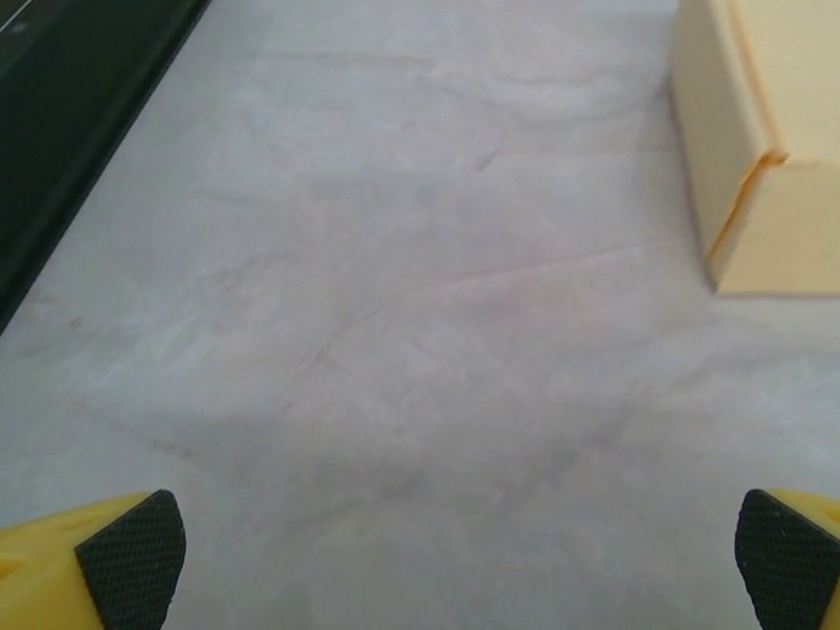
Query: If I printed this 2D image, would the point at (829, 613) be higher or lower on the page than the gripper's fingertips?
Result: lower
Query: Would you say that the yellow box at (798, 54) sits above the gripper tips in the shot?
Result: yes
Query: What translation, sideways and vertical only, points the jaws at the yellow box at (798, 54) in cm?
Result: 9.3 cm right; 6.8 cm up
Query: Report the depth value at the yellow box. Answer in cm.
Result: 15.2 cm
